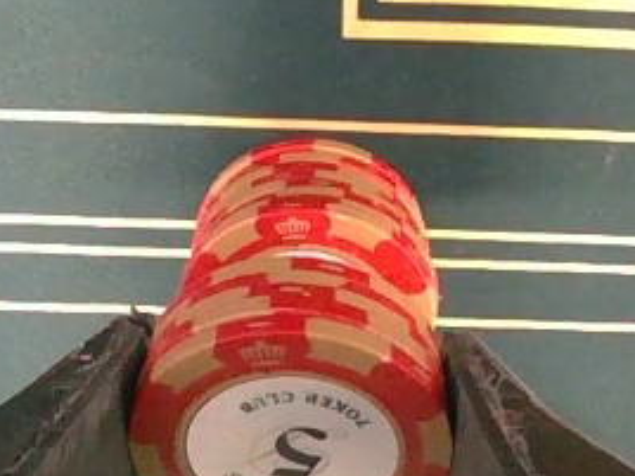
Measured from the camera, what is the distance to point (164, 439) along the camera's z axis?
124 millimetres

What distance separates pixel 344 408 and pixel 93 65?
76 mm

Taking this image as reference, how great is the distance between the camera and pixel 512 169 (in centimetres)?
17.3

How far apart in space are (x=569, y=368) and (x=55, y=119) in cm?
10.5

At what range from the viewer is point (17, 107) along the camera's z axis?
0.170 metres

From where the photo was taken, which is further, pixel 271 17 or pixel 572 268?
pixel 572 268

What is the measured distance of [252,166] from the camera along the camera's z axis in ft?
0.524

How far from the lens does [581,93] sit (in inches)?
6.47

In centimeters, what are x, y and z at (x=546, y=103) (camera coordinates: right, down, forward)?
(3.7, -2.2, 16.6)

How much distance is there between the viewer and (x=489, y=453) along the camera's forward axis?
9.8cm

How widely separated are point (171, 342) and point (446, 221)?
7.0 centimetres

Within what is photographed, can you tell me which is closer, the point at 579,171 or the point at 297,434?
the point at 297,434

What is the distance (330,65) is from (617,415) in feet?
0.306

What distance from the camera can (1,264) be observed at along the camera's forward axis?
0.187 meters

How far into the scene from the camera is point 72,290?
190mm

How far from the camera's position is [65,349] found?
19.8 centimetres

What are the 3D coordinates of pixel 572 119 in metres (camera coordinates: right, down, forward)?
(0.042, -0.019, 0.167)

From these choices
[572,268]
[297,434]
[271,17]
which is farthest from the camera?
[572,268]

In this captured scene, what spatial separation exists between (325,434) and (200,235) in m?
0.040

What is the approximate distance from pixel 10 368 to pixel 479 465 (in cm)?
12.5

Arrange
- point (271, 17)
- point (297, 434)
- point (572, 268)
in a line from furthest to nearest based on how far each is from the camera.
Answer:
point (572, 268) → point (271, 17) → point (297, 434)

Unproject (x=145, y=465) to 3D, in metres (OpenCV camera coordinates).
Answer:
(-0.021, 0.028, 0.127)
